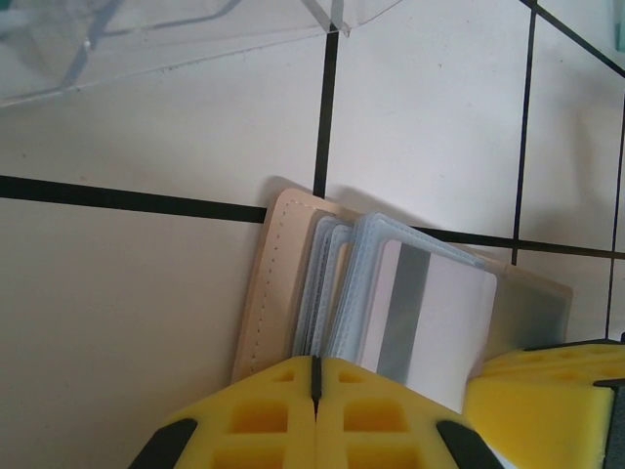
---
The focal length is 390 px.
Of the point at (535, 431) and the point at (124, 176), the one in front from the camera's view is the point at (124, 176).
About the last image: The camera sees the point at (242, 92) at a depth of 9.3 cm.
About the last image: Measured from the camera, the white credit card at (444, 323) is 11.9 cm away.
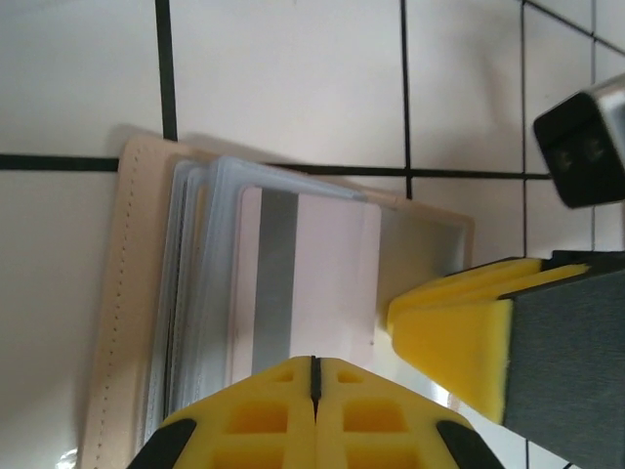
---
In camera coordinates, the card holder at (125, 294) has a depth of 10.4 cm.
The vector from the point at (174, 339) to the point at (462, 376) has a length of 8.6 cm.
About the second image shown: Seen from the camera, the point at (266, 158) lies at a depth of 12.8 cm.
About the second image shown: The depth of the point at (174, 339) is 11.2 cm.
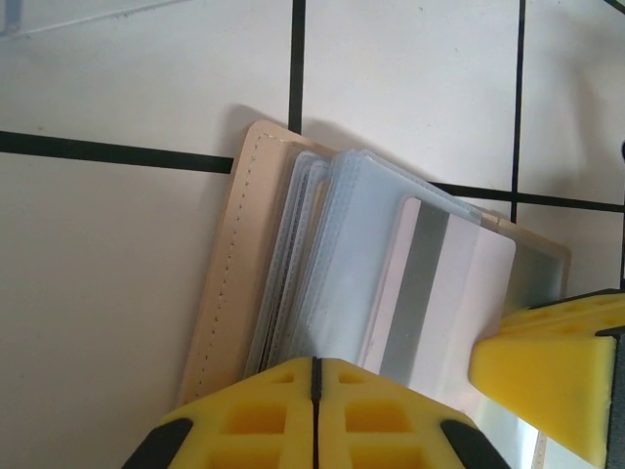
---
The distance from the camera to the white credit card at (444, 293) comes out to 11.5 cm.
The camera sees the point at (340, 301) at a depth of 9.7 cm.
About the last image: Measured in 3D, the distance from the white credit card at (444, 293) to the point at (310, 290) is 4.6 cm.
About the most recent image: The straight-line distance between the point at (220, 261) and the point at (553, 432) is 10.4 cm.
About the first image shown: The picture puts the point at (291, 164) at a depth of 10.1 cm.
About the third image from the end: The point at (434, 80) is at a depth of 13.0 cm.
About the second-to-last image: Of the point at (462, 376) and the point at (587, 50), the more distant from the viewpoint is the point at (587, 50).
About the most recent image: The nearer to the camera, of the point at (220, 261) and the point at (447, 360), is the point at (220, 261).
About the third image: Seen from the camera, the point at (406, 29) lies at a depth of 12.2 cm.
